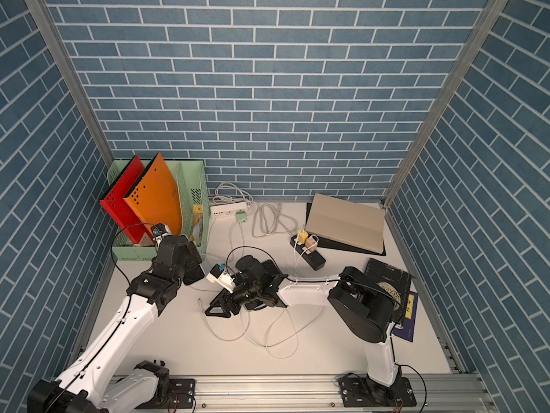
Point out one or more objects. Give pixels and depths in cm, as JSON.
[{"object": "yellow USB charger", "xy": [302, 236], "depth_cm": 102.4}, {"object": "pink USB charger", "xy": [311, 243], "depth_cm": 100.0}, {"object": "white coiled power cord", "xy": [266, 217], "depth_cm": 117.9}, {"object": "red file folder", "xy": [113, 203], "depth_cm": 84.3}, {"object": "white power strip", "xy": [226, 210], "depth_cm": 114.9}]
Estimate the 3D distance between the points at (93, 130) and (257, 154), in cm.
60.4
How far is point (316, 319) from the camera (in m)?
0.868
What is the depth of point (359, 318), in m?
0.505
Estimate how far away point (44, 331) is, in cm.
74.3
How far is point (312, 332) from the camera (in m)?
0.864
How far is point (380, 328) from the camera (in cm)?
50.6
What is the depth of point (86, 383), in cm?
40.4
